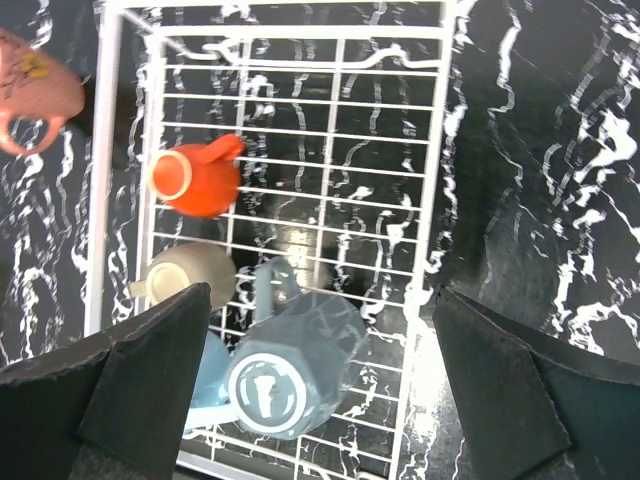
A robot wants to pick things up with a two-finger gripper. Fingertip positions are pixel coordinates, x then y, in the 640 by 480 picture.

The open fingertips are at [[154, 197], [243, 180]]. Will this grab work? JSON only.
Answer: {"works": true}

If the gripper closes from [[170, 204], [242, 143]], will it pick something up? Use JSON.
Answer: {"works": false, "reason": "slips"}

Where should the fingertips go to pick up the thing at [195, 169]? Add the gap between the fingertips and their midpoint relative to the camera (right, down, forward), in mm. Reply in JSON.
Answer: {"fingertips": [[179, 135], [232, 216]], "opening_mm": 85, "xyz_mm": [-99, -58, 326]}

